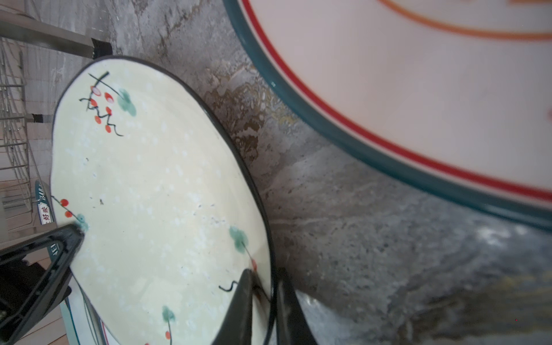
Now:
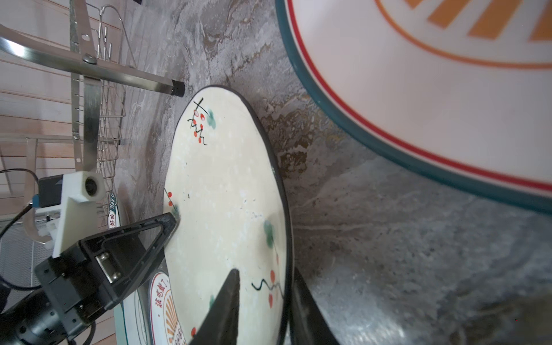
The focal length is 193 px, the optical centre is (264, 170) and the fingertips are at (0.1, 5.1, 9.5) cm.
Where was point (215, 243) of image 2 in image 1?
[159, 253]
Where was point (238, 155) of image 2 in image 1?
[181, 151]
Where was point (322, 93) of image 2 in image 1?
[278, 73]
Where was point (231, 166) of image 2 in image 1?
[172, 166]
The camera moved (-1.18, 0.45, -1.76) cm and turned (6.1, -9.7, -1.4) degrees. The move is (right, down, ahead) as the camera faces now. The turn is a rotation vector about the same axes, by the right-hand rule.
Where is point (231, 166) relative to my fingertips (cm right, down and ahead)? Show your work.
In image 1: (172, 166)
Lens distortion: small
Corrected for the turn = (172, 166) rotated by (-6.1, 9.7, 1.4) degrees = (209, 185)
Disparity in x = 209 - 231 = -22 px
Pixels from centre = 209 - 264 = -55 px
Depth = (focal length × move right - pixels from centre × move ahead) / disparity = (193 × (-1.18) - (-55) × (-1.76)) / (-22) = (-227.74 - 96.8) / (-22) = -324.54 / (-22) = 14.8 cm
Right of the camera = (x - centre x) × depth / focal length = (231 - 264) × 14.8 / 193 = -2.5 cm
Down from the camera = (y - centre y) × depth / focal length = (166 - 170) × 14.8 / 193 = -0.3 cm
From the fingertips = (right, down, depth) - fingertips = (-2.5, -0.3, 14.8) - (0.1, 5.1, 9.5) = (-2.6, -5.4, 5.3) cm
Would the fingertips close on that exact spot? no
